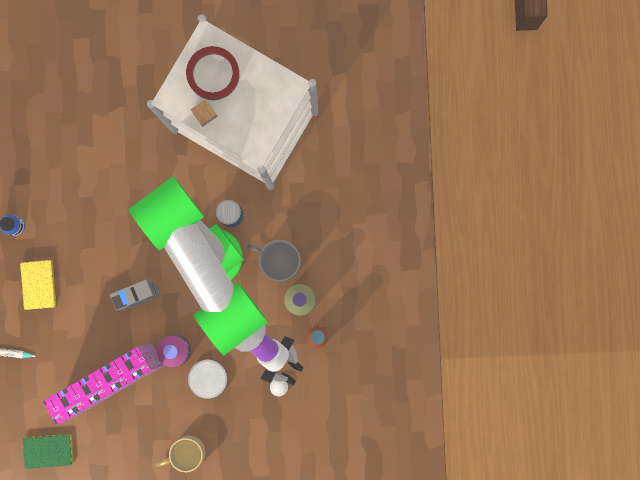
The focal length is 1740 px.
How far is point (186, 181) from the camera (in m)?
3.849
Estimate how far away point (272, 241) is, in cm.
373.6
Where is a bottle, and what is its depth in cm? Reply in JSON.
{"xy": [317, 336], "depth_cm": 369.3}
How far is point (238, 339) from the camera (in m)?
3.315
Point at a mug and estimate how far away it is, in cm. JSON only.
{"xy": [185, 454], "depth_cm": 382.3}
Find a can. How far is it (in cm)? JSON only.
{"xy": [229, 213], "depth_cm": 371.1}
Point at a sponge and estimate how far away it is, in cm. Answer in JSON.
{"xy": [38, 284], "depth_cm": 380.7}
